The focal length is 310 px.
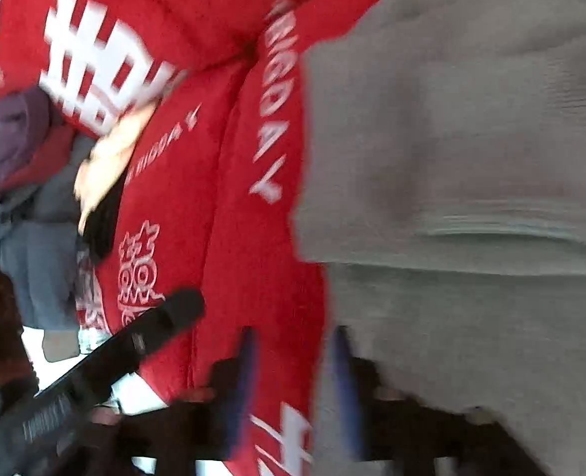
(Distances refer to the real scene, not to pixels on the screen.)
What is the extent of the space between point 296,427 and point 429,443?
0.123m

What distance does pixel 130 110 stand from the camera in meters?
0.449

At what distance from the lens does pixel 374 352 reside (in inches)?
4.93

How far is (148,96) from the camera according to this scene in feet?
1.332

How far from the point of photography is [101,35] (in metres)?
0.286

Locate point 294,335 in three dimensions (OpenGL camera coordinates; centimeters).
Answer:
(0.1, -5.8, -17.6)

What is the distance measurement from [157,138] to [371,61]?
0.386 metres

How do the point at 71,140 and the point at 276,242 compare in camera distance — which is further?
the point at 71,140

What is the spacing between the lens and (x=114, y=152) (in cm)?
50.8

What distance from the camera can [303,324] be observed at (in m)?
0.172

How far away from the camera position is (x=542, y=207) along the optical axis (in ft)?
0.249

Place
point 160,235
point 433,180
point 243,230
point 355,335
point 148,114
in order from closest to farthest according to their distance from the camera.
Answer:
point 433,180 → point 355,335 → point 243,230 → point 160,235 → point 148,114

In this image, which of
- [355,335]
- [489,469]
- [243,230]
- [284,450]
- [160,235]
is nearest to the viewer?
[489,469]

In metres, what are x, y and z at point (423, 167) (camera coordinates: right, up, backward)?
(0.052, 0.029, -0.114)

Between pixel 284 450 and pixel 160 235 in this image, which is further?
pixel 160 235

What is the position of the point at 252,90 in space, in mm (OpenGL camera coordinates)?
(-40, 146, -279)

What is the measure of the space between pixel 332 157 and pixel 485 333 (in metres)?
0.110

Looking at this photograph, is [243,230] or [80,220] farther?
[80,220]

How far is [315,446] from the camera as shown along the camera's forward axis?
136 millimetres

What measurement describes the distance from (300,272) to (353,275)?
48 millimetres

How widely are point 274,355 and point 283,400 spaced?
30 mm

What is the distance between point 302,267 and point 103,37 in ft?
1.332

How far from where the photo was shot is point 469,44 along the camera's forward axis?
0.107 meters
